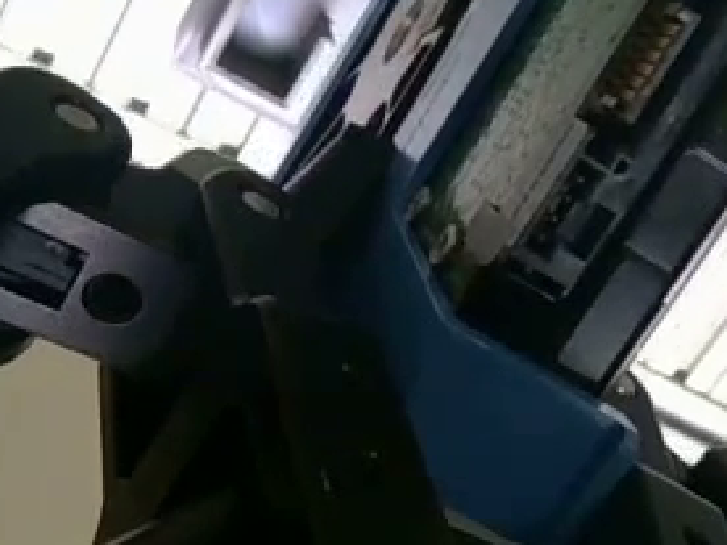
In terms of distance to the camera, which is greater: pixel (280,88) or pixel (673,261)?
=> Pixel (280,88)
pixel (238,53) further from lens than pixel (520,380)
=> Yep
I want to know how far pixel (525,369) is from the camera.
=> 4.4 in
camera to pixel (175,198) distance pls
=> 4.8 in
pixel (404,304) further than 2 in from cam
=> Yep
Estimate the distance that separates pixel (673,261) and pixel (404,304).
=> 1.2 in
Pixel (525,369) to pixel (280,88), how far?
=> 12.3 in
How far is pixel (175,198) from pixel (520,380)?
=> 1.8 in
